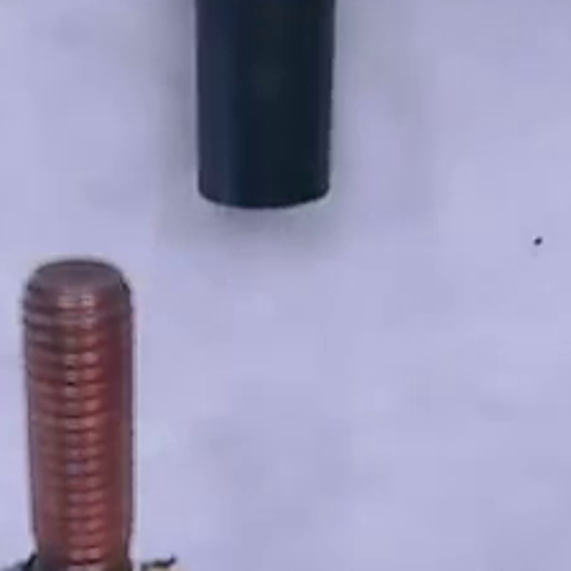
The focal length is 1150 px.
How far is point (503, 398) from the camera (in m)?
0.185
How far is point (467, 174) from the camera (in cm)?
17.0
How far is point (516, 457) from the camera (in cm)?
19.0
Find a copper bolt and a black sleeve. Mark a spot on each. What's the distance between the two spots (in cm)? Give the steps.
Copper bolt: at (77, 442), depth ≈ 10.5 cm
Black sleeve: at (261, 62), depth ≈ 14.5 cm
Gap in the image plane ≈ 5.1 cm
Depth gap = 14.5 − 10.5 = 4.0 cm
Total distance = √(gap in the image plane² + depth gap²) = √(5.1² + 4.0²) = 6.5 cm
